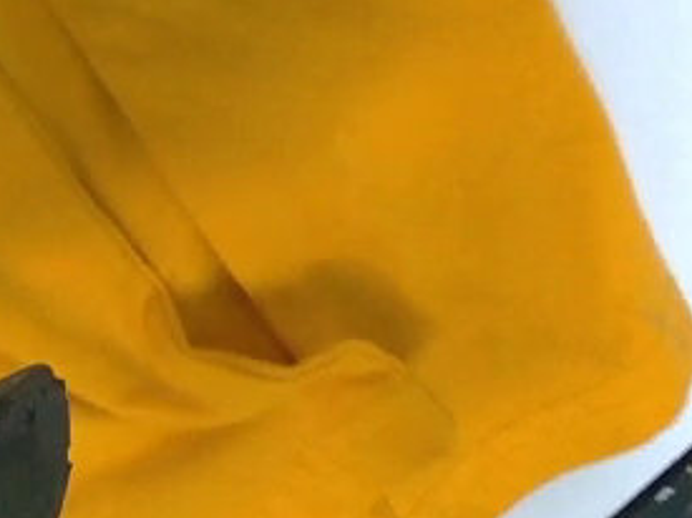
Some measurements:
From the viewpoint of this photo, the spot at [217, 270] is 232 mm away.
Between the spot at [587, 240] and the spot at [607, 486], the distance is 77 mm.
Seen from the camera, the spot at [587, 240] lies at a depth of 257 mm.
